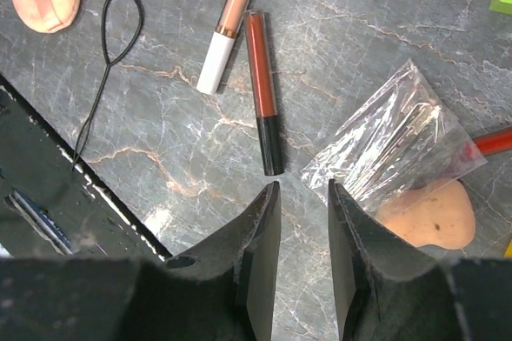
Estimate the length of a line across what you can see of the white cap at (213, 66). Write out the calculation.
Actual size ≈ 3.8 cm
Endpoints: (204, 92), (224, 36)
Apparent size = √((224 − 204)² + (92 − 36)²) = 59 px
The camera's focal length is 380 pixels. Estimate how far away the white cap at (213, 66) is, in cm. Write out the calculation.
Depth = focal length × actual size / apparent size = 380 × 3.8 / 59 = 24.5 cm
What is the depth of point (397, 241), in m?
0.089
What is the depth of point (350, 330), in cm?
8.0
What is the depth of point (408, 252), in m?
0.080
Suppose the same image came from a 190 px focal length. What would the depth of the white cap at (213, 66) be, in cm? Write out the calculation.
Depth = focal length × actual size / apparent size = 190 × 3.8 / 59 = 12.2 cm
